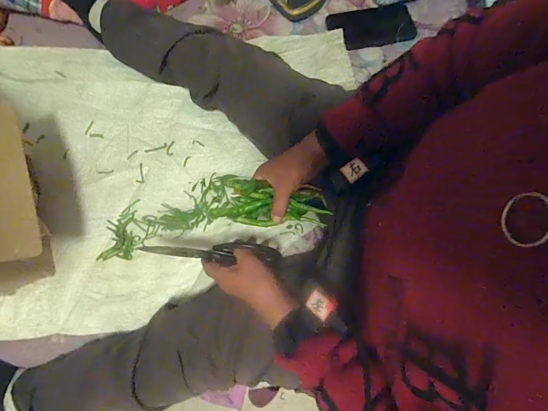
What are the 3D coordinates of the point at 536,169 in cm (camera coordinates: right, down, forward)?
(23.0, -3.1, 27.4)

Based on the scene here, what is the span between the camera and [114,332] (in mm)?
515

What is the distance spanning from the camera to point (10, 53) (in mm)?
601

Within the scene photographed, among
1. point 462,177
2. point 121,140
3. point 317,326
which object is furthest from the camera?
point 121,140

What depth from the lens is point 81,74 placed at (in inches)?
23.32

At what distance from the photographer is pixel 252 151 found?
555mm

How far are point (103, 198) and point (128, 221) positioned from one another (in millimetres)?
65

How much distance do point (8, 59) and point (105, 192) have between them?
1.082 ft

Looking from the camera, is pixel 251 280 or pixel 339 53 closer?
pixel 251 280

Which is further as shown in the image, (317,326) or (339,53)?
(339,53)

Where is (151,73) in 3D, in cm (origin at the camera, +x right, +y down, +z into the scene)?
(-22.8, -24.5, 58.2)

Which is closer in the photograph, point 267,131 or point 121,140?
point 267,131

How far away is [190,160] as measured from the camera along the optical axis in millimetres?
564

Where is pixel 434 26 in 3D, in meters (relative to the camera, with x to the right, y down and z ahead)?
(0.320, -0.359, 0.627)

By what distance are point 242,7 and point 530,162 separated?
0.589 meters

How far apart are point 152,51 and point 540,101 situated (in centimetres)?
56.6

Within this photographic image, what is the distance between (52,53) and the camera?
0.601 m

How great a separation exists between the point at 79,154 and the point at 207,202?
25.2cm

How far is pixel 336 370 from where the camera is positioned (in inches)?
13.05

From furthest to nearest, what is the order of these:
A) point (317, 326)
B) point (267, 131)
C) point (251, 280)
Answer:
point (267, 131) → point (251, 280) → point (317, 326)

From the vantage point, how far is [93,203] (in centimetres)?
55.1

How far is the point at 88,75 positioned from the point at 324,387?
2.123 feet

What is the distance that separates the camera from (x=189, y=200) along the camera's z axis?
0.552m
